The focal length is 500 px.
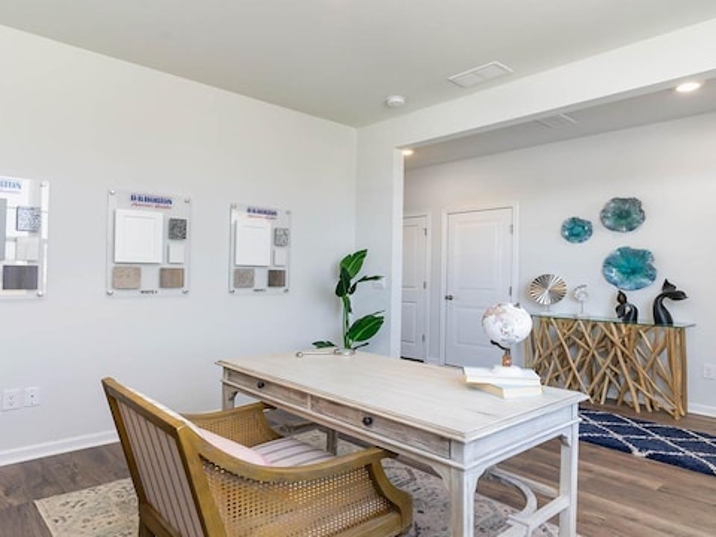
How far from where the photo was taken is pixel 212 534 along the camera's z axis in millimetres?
1314

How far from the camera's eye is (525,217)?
5.10m

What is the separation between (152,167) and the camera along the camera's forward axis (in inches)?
138

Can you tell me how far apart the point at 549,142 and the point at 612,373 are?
2.33m

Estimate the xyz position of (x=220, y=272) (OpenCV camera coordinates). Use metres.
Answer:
(-1.01, 0.03, 3.82)

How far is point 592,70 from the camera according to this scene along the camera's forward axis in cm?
293

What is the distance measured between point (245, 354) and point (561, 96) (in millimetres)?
2944

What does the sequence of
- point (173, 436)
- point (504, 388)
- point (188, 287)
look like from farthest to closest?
point (188, 287) → point (504, 388) → point (173, 436)

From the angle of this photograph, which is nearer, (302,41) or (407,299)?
(302,41)

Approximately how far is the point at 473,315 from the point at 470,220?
110 cm

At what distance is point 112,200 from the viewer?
336cm

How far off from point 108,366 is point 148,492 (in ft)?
5.91

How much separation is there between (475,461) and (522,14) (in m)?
2.24

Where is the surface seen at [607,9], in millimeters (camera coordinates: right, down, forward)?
(1270, -1315, 2411)

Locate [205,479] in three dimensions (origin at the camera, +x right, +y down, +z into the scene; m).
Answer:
(-0.38, 0.53, 1.30)

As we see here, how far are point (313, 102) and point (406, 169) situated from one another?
99.2 inches

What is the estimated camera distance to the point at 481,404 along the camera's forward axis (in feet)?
5.53

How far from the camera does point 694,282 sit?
12.8ft

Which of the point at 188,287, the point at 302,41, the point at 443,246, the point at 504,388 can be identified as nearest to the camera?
the point at 504,388

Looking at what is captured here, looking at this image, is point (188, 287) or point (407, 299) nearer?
point (188, 287)

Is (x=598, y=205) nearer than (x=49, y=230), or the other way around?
(x=49, y=230)

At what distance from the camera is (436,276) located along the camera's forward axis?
6.04m

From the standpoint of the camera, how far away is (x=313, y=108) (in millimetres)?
4121
